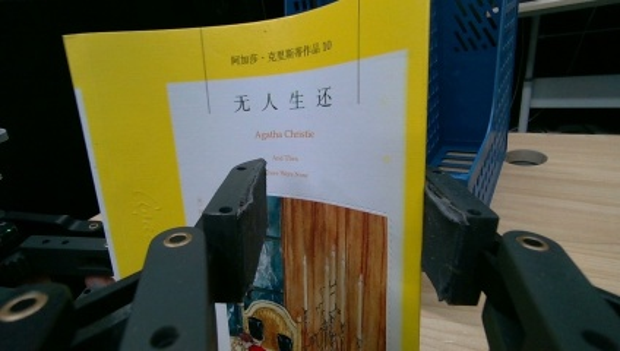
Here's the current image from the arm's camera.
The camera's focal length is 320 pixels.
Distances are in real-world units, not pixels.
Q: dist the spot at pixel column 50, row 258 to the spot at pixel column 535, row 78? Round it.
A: ~1.94 m
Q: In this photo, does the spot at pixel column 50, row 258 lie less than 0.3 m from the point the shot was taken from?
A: yes
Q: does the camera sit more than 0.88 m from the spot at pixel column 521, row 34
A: yes
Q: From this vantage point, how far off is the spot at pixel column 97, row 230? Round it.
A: ~0.19 m
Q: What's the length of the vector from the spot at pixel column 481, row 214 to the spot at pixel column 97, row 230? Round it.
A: ~0.20 m
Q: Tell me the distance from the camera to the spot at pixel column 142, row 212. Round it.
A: ~0.16 m
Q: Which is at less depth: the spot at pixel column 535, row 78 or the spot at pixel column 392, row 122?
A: the spot at pixel column 392, row 122
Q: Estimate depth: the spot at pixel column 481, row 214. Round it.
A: ~0.07 m
